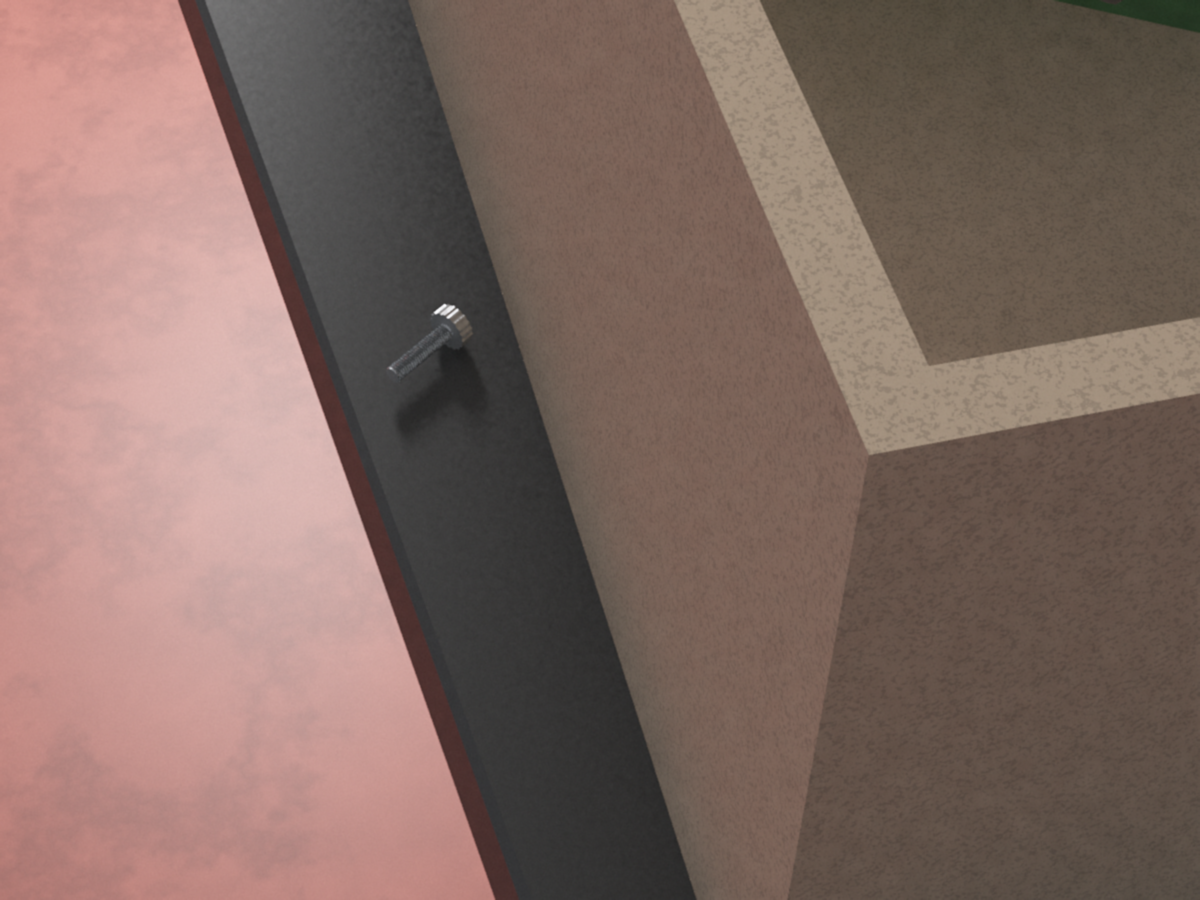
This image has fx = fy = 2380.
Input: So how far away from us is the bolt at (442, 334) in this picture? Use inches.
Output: I'd say 20 inches.
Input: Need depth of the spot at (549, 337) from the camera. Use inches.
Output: It's 19 inches away.
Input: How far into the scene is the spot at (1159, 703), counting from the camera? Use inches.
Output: Estimated at 14 inches.
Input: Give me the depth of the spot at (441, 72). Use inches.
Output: 22 inches.
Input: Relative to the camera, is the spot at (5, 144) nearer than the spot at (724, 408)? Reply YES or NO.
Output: NO
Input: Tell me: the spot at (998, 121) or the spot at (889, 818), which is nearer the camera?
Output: Closer: the spot at (889, 818)
